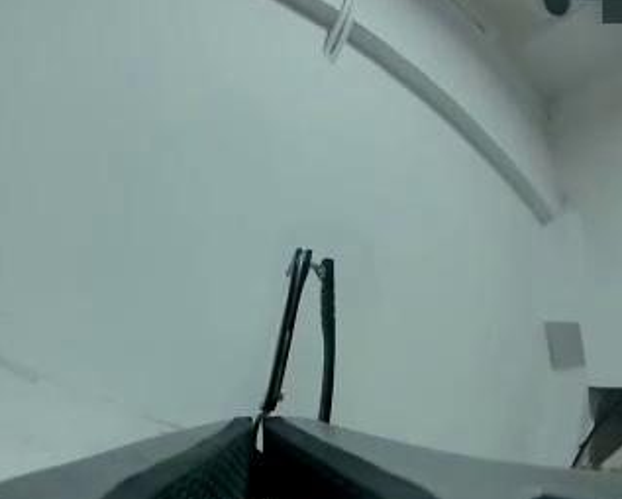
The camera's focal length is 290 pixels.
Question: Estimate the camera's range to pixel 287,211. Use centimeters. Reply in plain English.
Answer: Pixel 287,211 lies at roughly 58 centimeters from the camera.

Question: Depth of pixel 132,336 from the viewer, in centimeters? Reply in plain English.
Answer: The distance between the lens and pixel 132,336 is 39 centimeters.

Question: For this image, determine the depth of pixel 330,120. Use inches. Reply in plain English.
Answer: From the lens, pixel 330,120 is about 28 inches away.

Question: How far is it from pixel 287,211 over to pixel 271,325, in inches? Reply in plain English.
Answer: As the crow flies, pixel 287,211 to pixel 271,325 is 9 inches.

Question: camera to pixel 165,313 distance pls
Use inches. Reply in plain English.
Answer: In this image, the depth of pixel 165,313 is roughly 17 inches.

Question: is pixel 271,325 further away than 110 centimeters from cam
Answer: no

